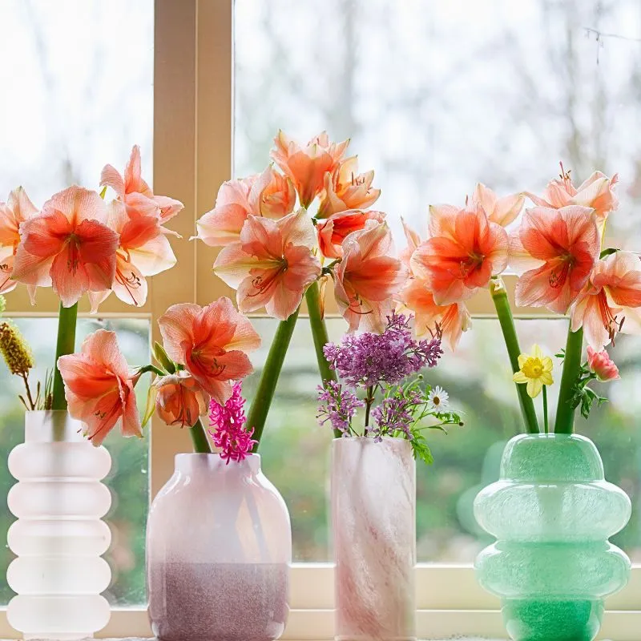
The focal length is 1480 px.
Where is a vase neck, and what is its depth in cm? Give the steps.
Location: (216, 465)
Edges: (175, 463), (260, 466)
Size in pixels = sqrt((260 - 175)**2 + (466 - 463)**2) = 85 px
Actual size ~ 10.2 cm
Depth = focal length * actual size / size in pixels = 1480 * 10.2 / 85 = 177.6 cm
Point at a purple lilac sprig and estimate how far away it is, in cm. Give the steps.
Location: (382, 354)
Edges: (329, 364), (440, 346)
Size in pixels = sqrt((440 - 329)**2 + (364 - 346)**2) = 112 px
Actual size ~ 13.5 cm
Depth = focal length * actual size / size in pixels = 1480 * 13.5 / 112 = 178.4 cm
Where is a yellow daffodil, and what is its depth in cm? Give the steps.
Location: (534, 371)
Edges: (532, 397), (536, 345)
Size in pixels = sqrt((536 - 532)**2 + (397 - 345)**2) = 52 px
Actual size ~ 6.5 cm
Depth = focal length * actual size / size in pixels = 1480 * 6.5 / 52 = 185.0 cm
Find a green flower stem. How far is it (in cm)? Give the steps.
Location: (320, 335)
Edges: (312, 284), (337, 437)
Size in pixels = sqrt((337 - 312)**2 + (437 - 284)**2) = 155 px
Actual size ~ 19.6 cm
Depth = focal length * actual size / size in pixels = 1480 * 19.6 / 155 = 187.1 cm
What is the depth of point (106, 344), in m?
1.705
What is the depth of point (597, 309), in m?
1.770
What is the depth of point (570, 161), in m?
2.100
